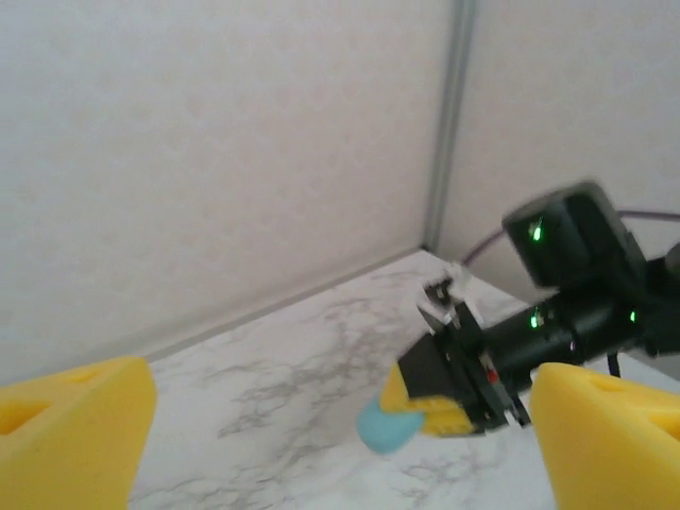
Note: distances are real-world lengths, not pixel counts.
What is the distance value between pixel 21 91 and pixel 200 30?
19.6cm

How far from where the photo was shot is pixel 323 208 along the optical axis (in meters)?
0.724

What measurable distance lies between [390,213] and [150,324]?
491 mm

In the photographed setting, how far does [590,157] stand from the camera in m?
0.657

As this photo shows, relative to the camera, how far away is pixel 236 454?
0.464 meters

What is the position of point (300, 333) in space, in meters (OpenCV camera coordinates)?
(-0.059, 0.124, 0.651)

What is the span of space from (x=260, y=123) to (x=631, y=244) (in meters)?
0.461

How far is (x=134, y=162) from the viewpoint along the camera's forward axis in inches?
19.39

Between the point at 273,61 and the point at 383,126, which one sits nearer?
the point at 273,61

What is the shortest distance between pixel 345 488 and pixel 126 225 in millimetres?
402

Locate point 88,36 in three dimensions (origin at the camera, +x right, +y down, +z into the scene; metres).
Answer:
(-0.252, -0.220, 0.415)

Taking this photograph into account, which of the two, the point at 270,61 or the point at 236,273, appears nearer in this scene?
the point at 270,61

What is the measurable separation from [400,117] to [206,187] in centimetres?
38.1

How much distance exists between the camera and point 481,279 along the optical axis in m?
0.879

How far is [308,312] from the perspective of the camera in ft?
2.283

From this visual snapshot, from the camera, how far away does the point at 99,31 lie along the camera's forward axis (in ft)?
1.373

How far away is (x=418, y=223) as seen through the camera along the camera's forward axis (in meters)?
0.926

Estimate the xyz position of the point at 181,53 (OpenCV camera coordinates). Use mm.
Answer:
(-181, -232, 475)

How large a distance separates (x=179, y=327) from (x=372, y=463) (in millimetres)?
354

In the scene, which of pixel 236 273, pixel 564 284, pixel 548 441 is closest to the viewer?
pixel 548 441

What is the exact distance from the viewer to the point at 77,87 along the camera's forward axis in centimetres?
42.6

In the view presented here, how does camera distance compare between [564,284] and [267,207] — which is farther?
[267,207]

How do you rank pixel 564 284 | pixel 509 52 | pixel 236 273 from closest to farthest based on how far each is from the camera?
1. pixel 564 284
2. pixel 236 273
3. pixel 509 52
